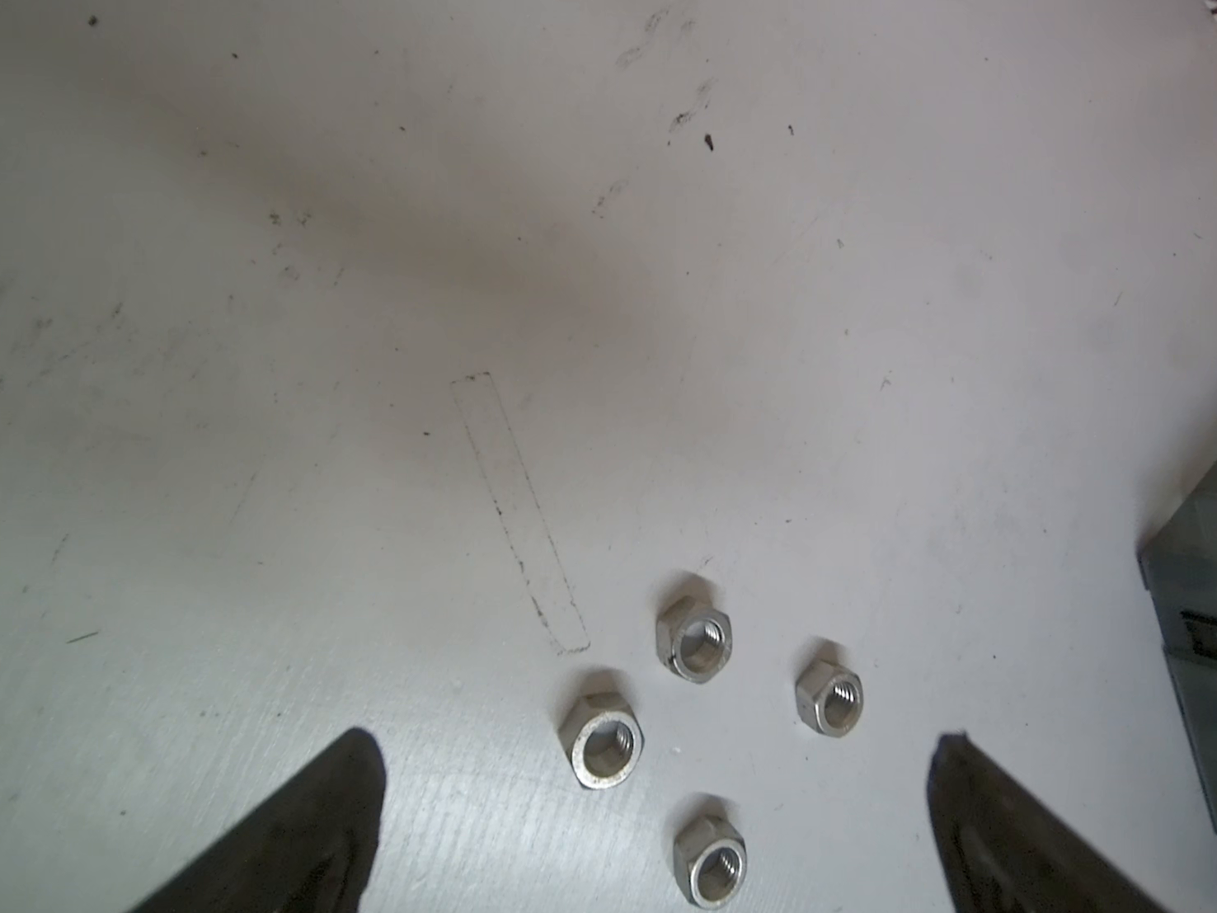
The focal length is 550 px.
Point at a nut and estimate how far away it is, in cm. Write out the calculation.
Pixel: (694, 627)
Edges: (657, 621), (728, 658)
Apparent size = √((728 − 657)² + (658 − 621)²) = 80 px
True size ≈ 2.8 cm
Distance = focal length × true size / apparent size = 550 × 2.8 / 80 = 19.2 cm
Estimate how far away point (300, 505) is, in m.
0.150
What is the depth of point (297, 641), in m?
0.150
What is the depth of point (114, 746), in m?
0.135
